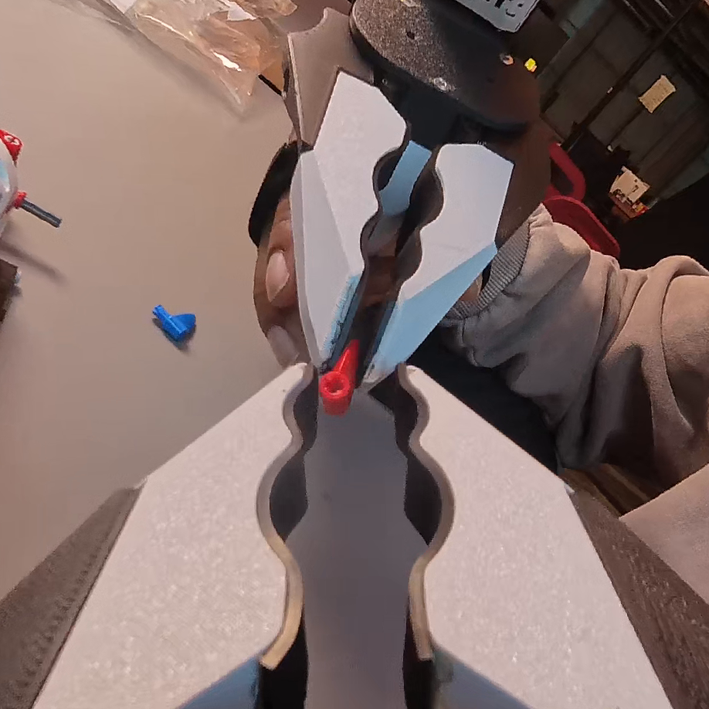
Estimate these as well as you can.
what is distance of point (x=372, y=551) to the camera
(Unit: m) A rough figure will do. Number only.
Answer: 0.25
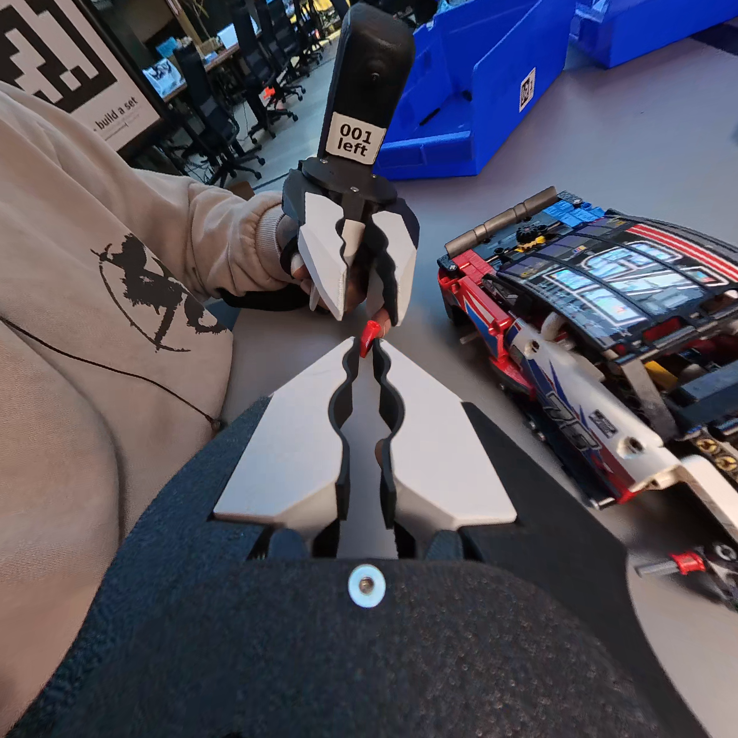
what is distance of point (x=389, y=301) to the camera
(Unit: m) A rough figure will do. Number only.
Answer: 0.17
